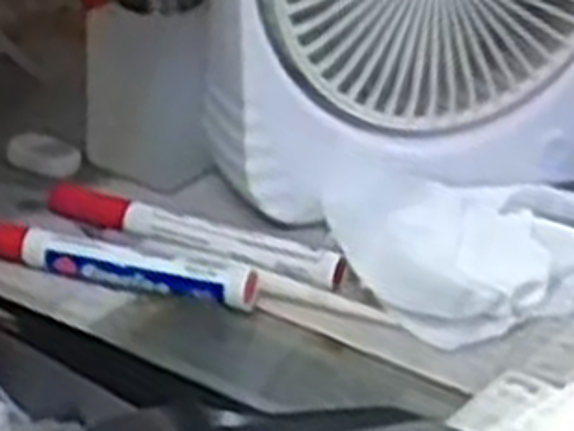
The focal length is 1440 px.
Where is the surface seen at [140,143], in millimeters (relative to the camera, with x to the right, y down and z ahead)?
(-70, -34, 683)

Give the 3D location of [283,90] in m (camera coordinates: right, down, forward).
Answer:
(-0.002, -0.053, 0.610)

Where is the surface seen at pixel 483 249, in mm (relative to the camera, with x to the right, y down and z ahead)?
(77, 13, 578)

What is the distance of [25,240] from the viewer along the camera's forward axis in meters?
0.594

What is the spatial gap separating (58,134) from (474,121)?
0.200 metres

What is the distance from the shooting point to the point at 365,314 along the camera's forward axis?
1.886 ft

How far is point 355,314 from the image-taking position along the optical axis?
0.576 m

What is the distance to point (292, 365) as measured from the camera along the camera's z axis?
0.559 metres

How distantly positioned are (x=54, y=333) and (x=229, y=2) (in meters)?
0.153

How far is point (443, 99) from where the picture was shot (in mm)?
656

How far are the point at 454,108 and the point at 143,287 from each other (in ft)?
0.569

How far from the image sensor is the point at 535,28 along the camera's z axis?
0.645 m

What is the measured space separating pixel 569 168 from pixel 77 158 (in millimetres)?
229

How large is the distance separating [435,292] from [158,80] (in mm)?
179

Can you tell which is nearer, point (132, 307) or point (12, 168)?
point (132, 307)

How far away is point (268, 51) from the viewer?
1.970 ft

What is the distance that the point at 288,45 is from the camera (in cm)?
60.0

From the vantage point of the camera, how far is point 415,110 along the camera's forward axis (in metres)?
0.662
